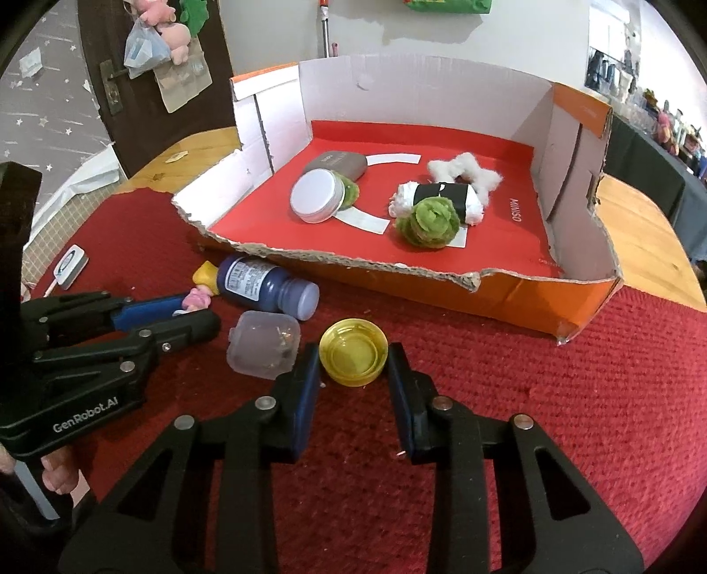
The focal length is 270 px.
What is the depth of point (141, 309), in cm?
12.4
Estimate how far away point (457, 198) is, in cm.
16.9
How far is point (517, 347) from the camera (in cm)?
12.1
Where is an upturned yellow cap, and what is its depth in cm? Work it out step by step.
Pixel: (354, 353)
Opposite edges: (353, 318), (353, 387)
Apparent size = 387 - 318 = 69 px
True size ≈ 3.1 cm
Distance = focal length · true size / apparent size = 270 · 3.1 / 69 = 12.1 cm
